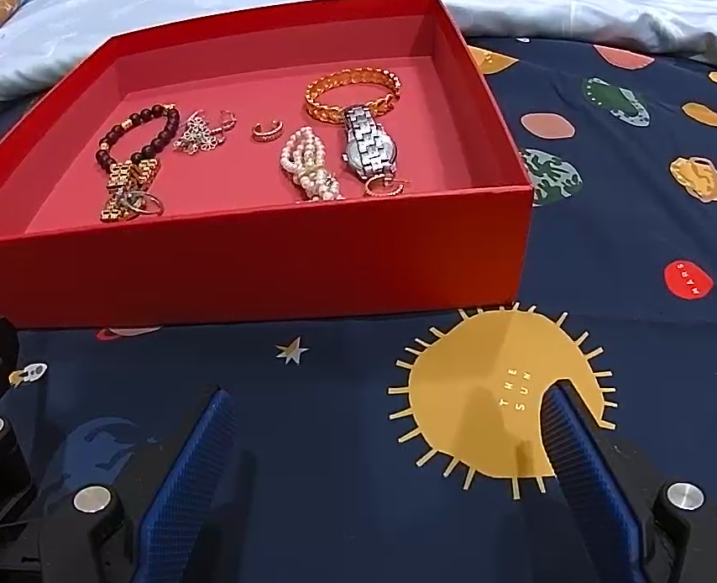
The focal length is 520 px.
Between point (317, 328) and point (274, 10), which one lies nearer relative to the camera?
point (317, 328)

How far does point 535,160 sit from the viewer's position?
0.778 ft

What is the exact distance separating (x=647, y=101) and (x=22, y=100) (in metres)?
0.52

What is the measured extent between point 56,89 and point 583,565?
13.57 inches

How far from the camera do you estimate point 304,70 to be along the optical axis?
335 millimetres

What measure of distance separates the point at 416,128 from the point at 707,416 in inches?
7.85

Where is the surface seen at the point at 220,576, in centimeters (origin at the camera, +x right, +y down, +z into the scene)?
(-3.8, 7.8, 12.4)

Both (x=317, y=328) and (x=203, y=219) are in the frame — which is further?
(x=317, y=328)

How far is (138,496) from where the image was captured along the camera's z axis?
0.08m

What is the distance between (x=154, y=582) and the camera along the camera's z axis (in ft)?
0.22

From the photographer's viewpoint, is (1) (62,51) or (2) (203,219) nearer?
(2) (203,219)

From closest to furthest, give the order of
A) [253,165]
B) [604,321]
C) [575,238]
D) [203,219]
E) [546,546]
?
[546,546], [203,219], [604,321], [575,238], [253,165]

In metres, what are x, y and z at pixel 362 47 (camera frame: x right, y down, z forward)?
(0.001, -0.169, 0.333)

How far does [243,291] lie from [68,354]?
7.9 cm

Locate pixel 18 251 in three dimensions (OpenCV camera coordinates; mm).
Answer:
(-121, -12, 155)

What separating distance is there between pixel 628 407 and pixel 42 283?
0.21 meters

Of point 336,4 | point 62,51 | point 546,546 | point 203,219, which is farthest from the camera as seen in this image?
point 62,51

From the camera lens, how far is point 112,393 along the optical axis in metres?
0.17

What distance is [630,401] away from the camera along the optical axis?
0.14 meters

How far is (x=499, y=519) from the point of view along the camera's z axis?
0.13 m

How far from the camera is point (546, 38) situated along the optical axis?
0.34m

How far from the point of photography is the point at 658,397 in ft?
0.47

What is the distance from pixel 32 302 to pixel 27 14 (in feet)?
1.96
